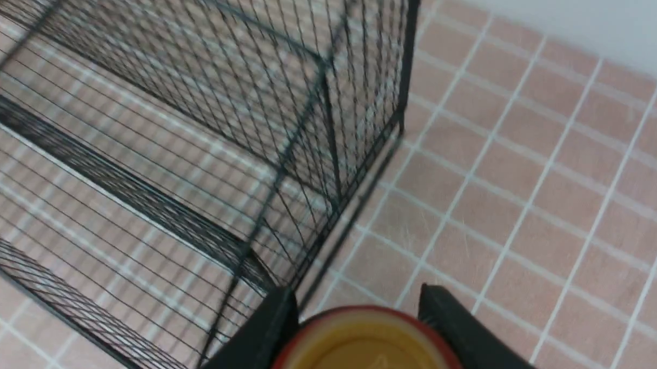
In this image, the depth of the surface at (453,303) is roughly 102 mm.
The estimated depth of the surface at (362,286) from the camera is 377 mm.
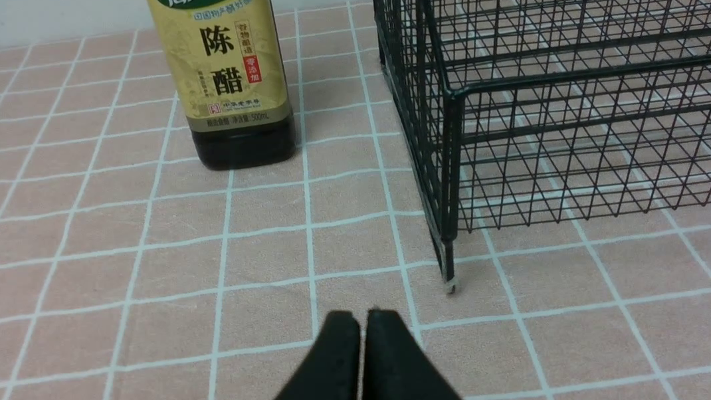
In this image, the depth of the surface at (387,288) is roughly 292 mm.
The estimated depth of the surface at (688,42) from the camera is 456 mm.
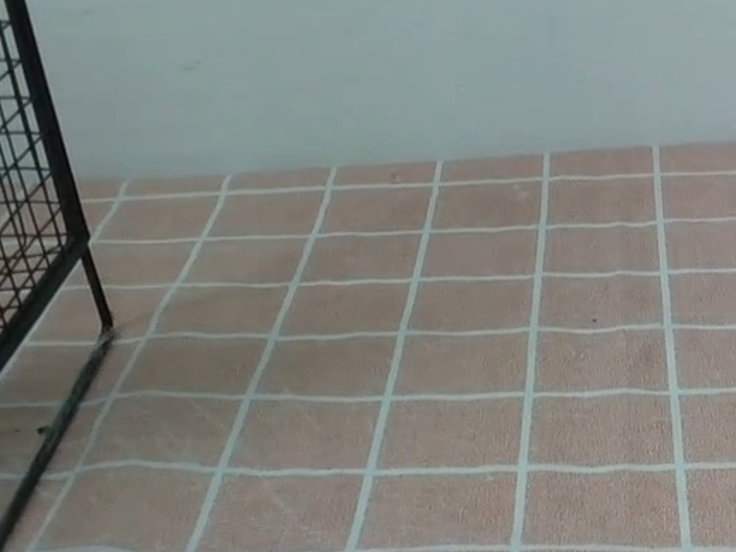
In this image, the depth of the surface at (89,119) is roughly 617 mm.
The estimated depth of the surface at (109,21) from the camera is 588 mm.
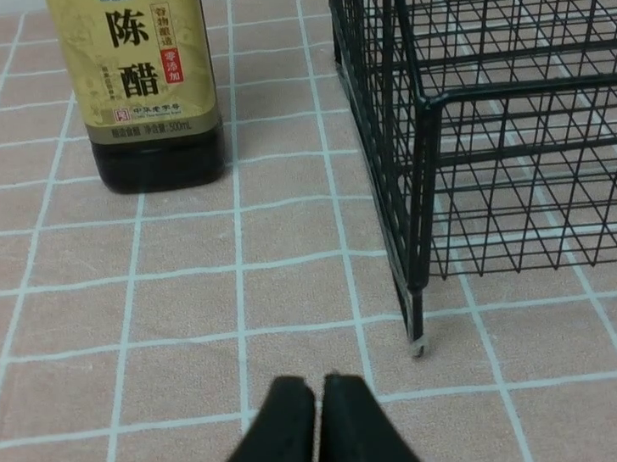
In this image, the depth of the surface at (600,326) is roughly 294 mm.
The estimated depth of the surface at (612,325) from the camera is 294 mm.
